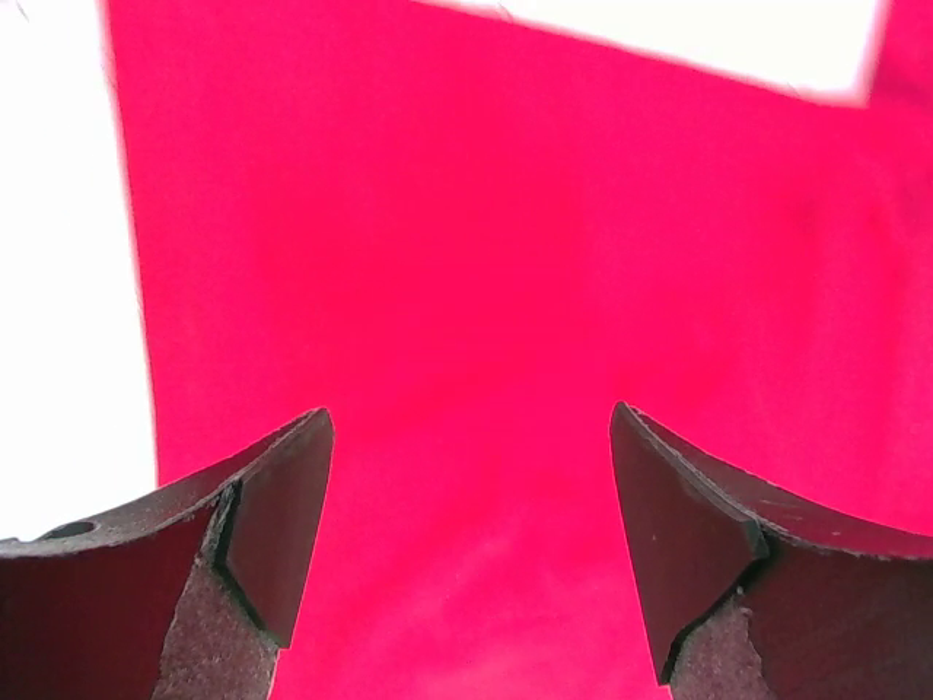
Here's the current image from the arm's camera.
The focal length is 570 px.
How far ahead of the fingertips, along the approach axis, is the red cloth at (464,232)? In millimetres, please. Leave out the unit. 113
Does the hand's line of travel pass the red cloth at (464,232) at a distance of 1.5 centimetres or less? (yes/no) no
